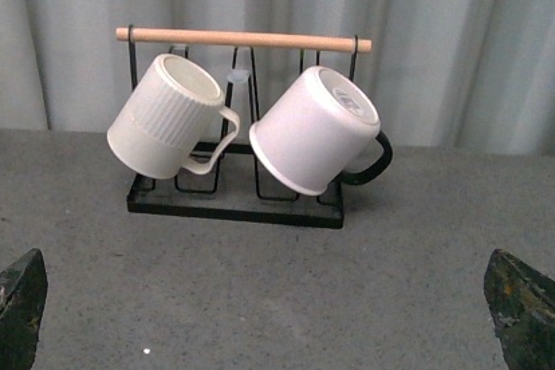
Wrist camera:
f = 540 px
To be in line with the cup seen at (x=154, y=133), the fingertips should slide 2.4 in to the left.
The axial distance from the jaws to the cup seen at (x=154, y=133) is 13.9 in.
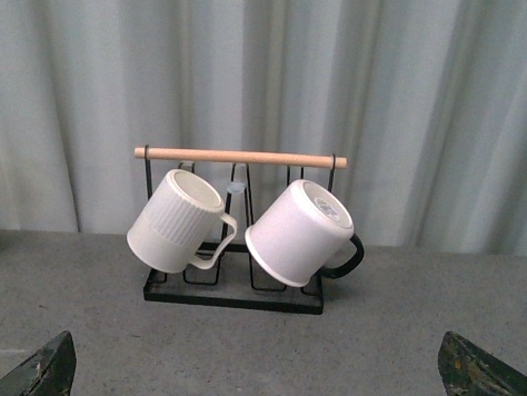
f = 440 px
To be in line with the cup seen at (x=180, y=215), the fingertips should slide 1.7 in to the left.
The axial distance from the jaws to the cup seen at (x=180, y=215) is 13.9 in.
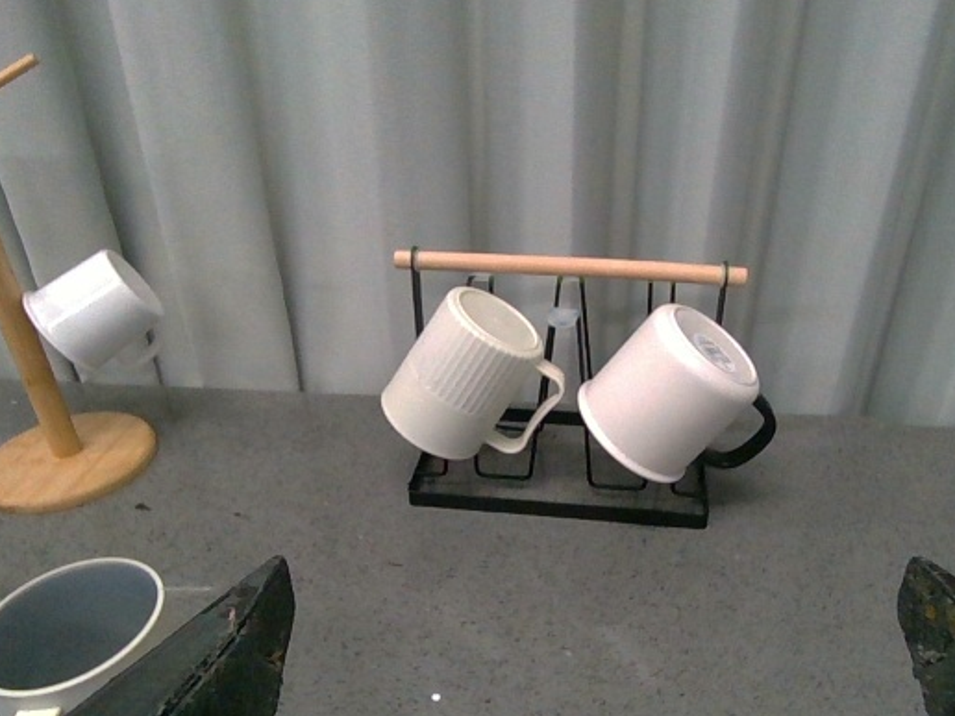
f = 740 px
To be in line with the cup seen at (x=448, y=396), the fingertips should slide 2.3 in to the left.
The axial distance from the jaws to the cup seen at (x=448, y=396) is 13.8 in.
